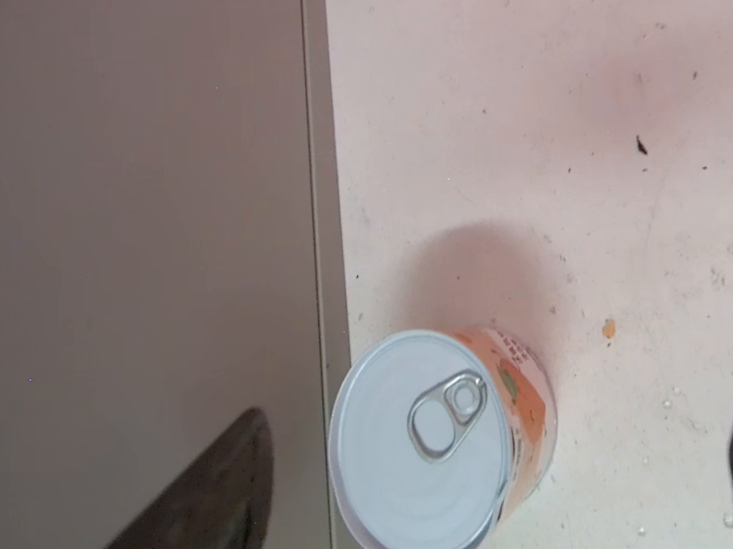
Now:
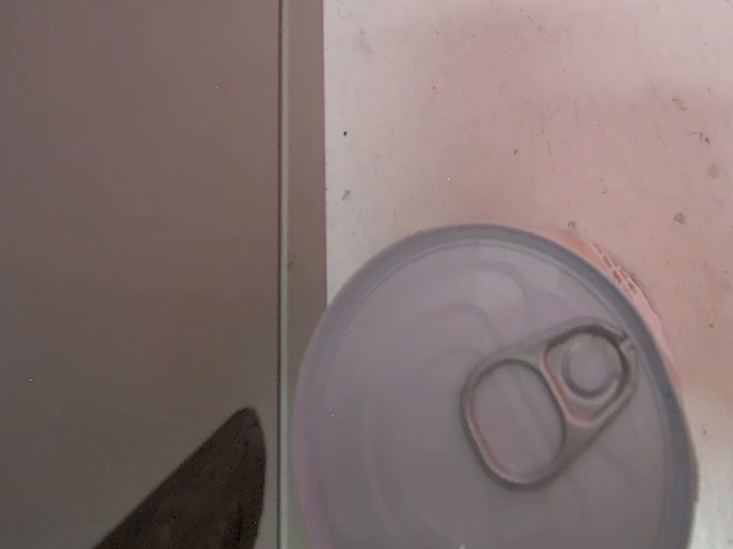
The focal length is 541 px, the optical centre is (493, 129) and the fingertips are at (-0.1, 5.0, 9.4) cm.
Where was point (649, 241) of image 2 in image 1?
[537, 326]
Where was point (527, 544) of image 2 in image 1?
[441, 483]
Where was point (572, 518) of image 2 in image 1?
[460, 469]
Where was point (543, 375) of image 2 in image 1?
[445, 400]
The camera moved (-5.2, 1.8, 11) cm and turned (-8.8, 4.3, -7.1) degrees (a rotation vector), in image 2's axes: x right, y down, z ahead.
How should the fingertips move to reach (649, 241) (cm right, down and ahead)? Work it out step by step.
Match in image 1: (537, 326)
Lens distortion: small
With the camera's turn undone = (537, 326) rotated by (8.8, -4.3, 7.1) degrees = (477, 237)
Shift in x = 477 - 649 = -172 px
Pixels from centre = 477 - 493 = -16 px
Depth = (focal length * move right - pixels from centre * move ahead) / shift = (541 * (-5.2) - (-16) * 11) / (-172) = (-2813.2 - (-176)) / (-172) = -2637.2 / (-172) = 15.3 cm
Right of the camera: about 4.5 cm
Down from the camera: about 3.0 cm
From the fingertips = (right, down, depth) - fingertips = (4.5, 3.0, 15.3) - (-0.1, 5.0, 9.4) = (4.6, -2.0, 5.9) cm
Is that point where the fingertips would close? no
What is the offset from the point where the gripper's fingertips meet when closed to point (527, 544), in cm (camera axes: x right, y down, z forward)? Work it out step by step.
Match in image 1: (441, 483)
Lens distortion: small
With the camera's turn undone = (441, 483) rotated by (8.8, -4.3, 7.1) degrees = (370, 367)
Shift in y = 367 - 544 = -177 px
Pixels from centre = 367 - 129 = 238 px
Depth = (focal length * move down - pixels from centre * move ahead) / shift = (541 * 1.8 - 238 * 11) / (-177) = (973.8 - 2618) / (-177) = -1644.2 / (-177) = 9.3 cm
Right of the camera: about 0.6 cm
Down from the camera: about 6.7 cm
From the fingertips = (right, down, depth) - fingertips = (0.6, 6.7, 9.3) - (-0.1, 5.0, 9.4) = (0.7, 1.7, -0.1) cm
Is that point where the fingertips would close? maybe
